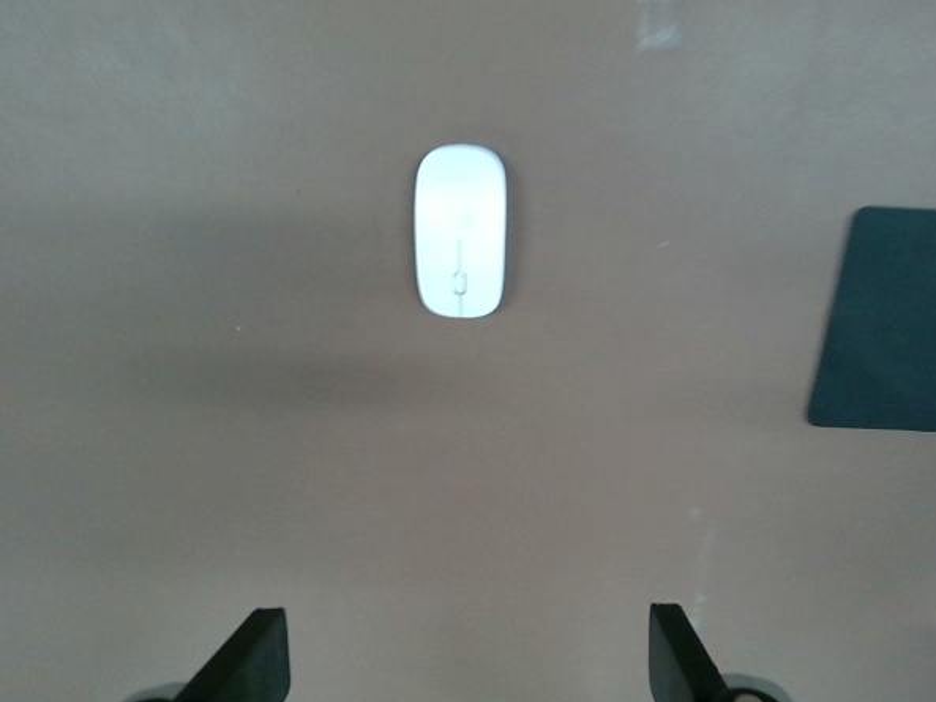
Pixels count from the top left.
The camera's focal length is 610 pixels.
**Would you say the mouse @ [461, 209] is left or right of the gripper? Answer in JSON.**
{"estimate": "left"}

**How much more must the gripper move forward for its fingers to be level with the mouse @ [461, 209], in cm? Answer in JSON.**
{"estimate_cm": 24}

**As viewed from the wrist camera, by how much is the mouse @ [461, 209] above or below the gripper's line, in cm? Answer in JSON. Use signs: + is up.**
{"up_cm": 15}

